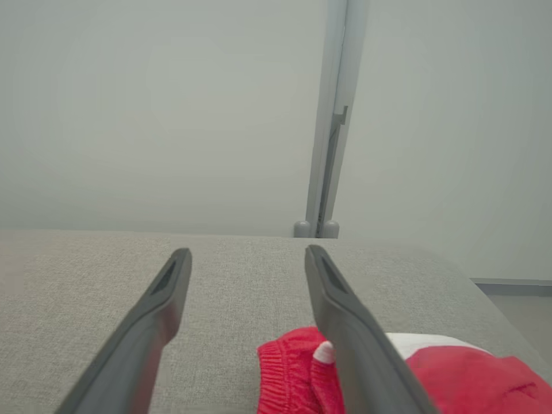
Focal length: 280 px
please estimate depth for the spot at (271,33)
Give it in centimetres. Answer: 50.7 centimetres
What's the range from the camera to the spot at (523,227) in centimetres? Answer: 68.4 centimetres
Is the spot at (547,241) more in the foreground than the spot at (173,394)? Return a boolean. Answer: False
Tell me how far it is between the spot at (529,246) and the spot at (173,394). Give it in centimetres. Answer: 84.2 centimetres
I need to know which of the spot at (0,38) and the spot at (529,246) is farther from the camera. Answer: The spot at (529,246)
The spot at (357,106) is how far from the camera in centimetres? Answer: 57.2 centimetres
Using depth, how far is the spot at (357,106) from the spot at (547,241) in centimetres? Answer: 55.7 centimetres
